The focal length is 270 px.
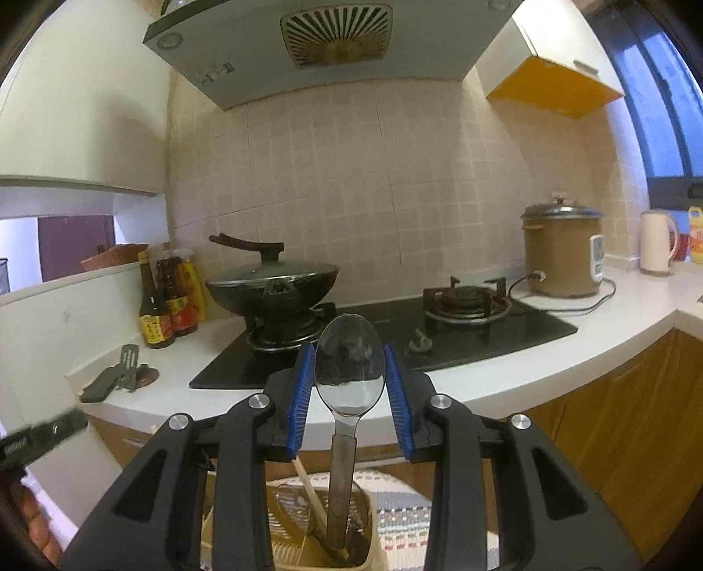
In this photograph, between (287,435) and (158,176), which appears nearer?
(287,435)

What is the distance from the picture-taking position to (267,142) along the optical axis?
78.3cm

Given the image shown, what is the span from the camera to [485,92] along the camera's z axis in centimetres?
71.9

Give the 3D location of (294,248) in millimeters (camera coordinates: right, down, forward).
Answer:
(-180, -119, 849)

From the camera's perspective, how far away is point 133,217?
2.606 feet

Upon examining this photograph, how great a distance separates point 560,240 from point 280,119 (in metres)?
0.92

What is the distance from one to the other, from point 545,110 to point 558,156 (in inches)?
8.15

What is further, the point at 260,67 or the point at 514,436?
the point at 260,67

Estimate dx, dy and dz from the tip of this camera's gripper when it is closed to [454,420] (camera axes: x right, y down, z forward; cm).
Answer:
(3.0, 0.4, -6.0)

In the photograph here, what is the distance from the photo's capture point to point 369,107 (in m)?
0.76

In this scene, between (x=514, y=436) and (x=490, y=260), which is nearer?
(x=514, y=436)

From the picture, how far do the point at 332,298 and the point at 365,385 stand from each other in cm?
76.8

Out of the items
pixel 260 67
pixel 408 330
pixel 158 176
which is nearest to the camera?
pixel 408 330

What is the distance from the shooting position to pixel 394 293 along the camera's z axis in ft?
2.86

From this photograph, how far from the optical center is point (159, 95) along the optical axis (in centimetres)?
65.1

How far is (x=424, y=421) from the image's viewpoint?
0.244 feet

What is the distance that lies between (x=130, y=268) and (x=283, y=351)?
561 mm

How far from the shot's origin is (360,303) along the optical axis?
0.84 m

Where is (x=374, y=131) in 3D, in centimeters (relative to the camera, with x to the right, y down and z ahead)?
(7.7, -50.0, 77.5)

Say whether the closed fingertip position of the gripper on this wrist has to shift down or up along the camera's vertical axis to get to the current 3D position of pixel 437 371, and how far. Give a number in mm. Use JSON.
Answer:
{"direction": "down", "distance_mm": 91}

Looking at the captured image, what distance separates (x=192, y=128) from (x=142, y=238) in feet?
1.52

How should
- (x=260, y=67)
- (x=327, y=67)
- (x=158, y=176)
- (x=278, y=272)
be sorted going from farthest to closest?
(x=158, y=176) → (x=327, y=67) → (x=260, y=67) → (x=278, y=272)

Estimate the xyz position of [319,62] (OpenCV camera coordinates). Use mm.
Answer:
(-96, -695, 624)

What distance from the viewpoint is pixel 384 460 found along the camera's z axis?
0.32 metres

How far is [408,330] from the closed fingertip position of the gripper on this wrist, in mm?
431

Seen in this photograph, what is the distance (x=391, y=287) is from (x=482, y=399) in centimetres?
59.5

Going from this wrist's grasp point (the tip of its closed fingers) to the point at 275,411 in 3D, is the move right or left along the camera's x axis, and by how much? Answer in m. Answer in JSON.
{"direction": "left", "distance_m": 0.025}
